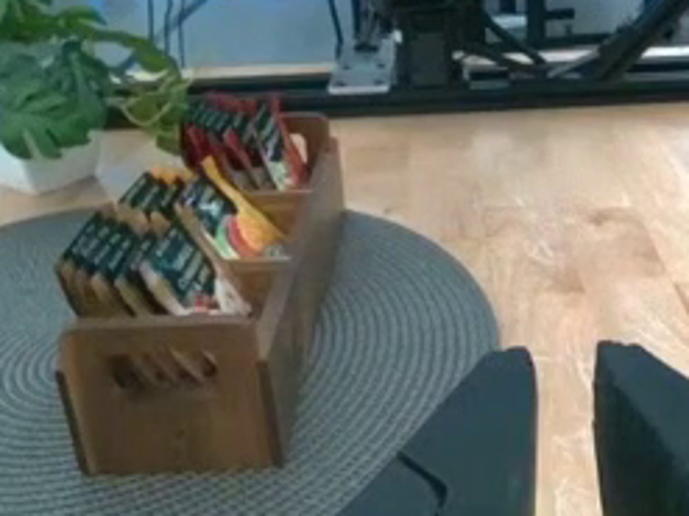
(1) Going by depth from the camera, is the spot at x=224, y=255 the nearer one relative to the spot at x=188, y=439? Write 1 for yes and 0 for no.
Solution: 0
(2) depth of the spot at x=99, y=221
Answer in cm.
Solution: 39.1
(3) Estimate how far from the lens the spot at x=73, y=386 is. Answer in cm.
Solution: 36.1
